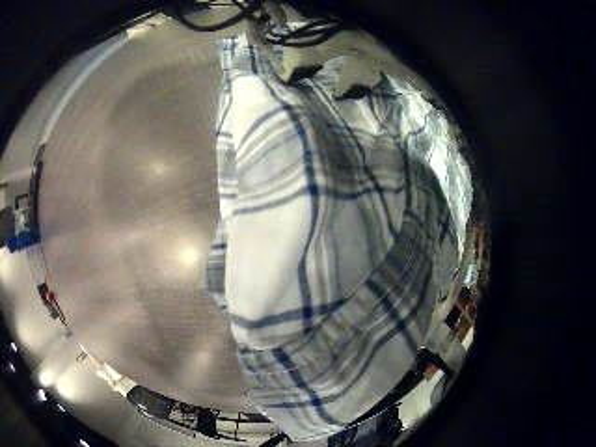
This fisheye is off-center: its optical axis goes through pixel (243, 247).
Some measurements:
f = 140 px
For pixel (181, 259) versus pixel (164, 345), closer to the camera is pixel (181, 259).
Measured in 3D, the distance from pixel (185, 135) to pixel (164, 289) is 5 inches.
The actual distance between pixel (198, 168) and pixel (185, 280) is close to 3 inches.
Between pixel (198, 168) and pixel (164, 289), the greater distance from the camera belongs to pixel (164, 289).
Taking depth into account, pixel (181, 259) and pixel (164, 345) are 5 inches apart.
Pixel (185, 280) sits 4 inches from the camera.
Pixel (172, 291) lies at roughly 4 inches from the camera.
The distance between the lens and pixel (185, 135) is 3 inches.
